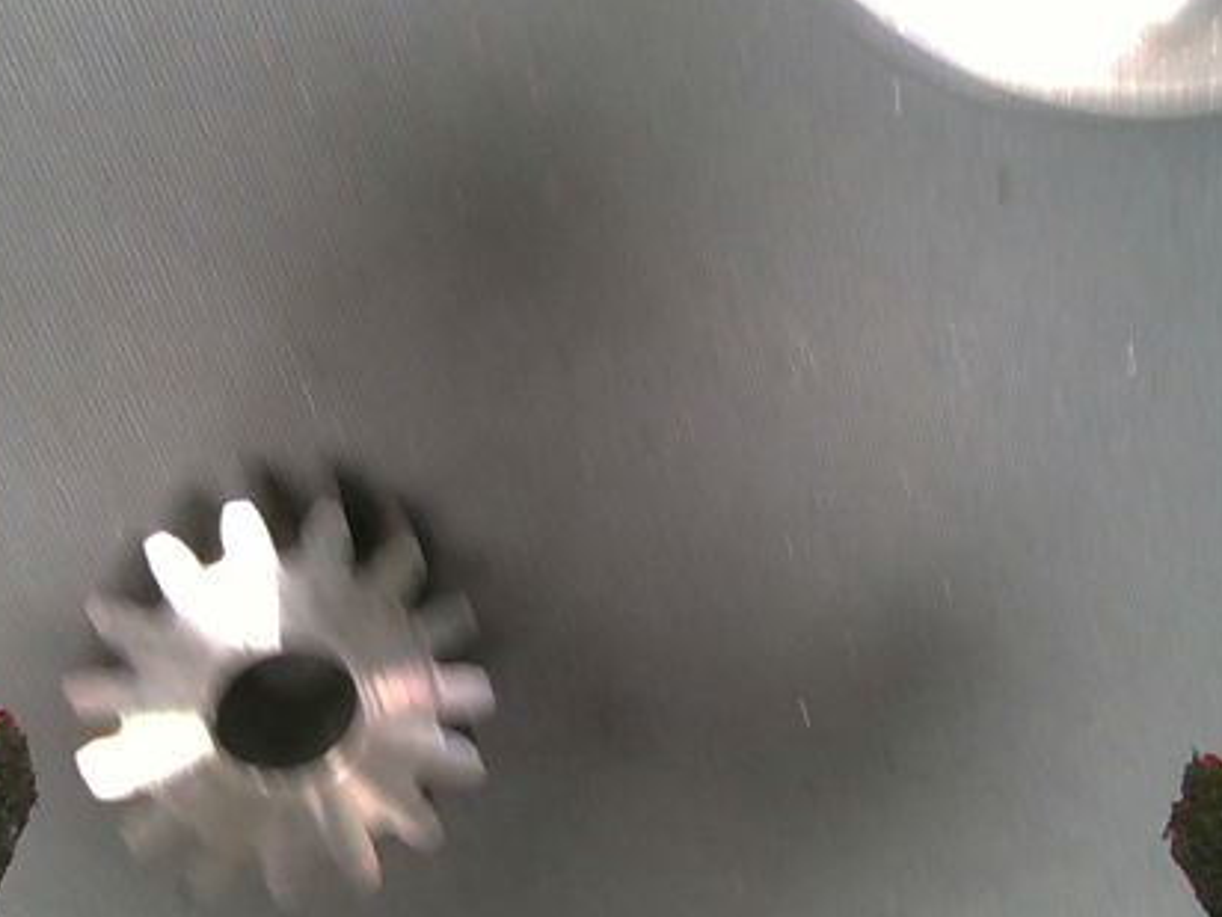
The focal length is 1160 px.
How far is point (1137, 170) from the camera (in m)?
0.142
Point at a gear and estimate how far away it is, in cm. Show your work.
Location: (280, 704)
Opposite edges: (120, 726), (480, 668)
Span in pixels = sqrt((480 - 120)^2 + (726 - 668)^2) = 365 px
True span ≈ 4.3 cm
Depth = focal length * true span / span in pixels = 1160 * 4.3 / 365 = 13.7 cm
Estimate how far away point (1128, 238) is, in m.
0.144
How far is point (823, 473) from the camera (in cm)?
14.4
